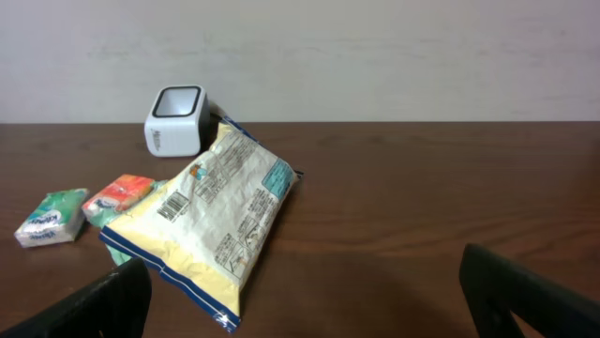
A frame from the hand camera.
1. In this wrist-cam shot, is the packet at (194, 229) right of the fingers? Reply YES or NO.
NO
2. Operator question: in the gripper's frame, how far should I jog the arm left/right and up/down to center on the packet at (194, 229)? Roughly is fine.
You'd move 9 centimeters left and 8 centimeters down.
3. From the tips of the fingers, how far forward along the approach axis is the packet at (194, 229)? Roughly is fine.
Around 14 centimeters to go.
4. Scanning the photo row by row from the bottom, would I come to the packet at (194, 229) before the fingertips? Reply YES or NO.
NO.
